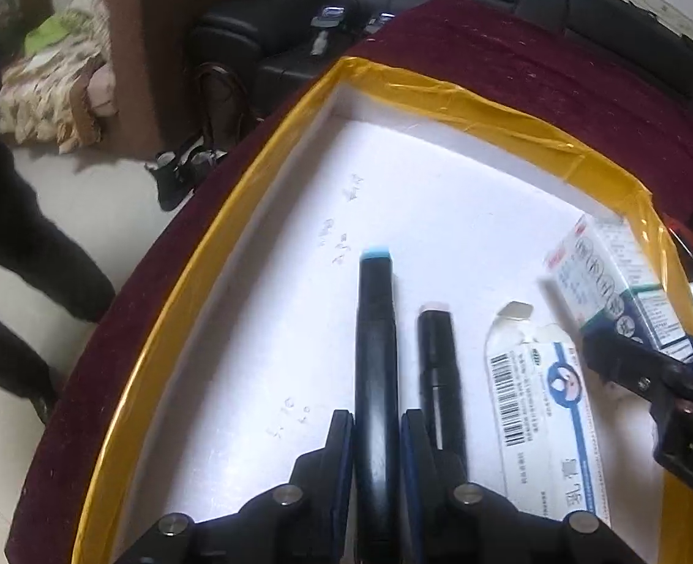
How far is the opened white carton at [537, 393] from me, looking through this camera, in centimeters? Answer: 12.6
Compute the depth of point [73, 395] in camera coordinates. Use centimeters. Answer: 12.9
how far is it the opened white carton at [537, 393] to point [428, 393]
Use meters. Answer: 0.044
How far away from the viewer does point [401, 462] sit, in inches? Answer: 4.3
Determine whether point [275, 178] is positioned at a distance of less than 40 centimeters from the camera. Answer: Yes.
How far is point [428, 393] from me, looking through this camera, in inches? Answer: 5.1
